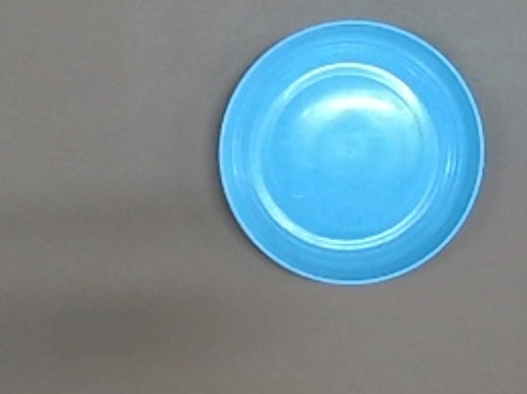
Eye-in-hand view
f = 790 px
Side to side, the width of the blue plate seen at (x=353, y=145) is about 0.197 m.
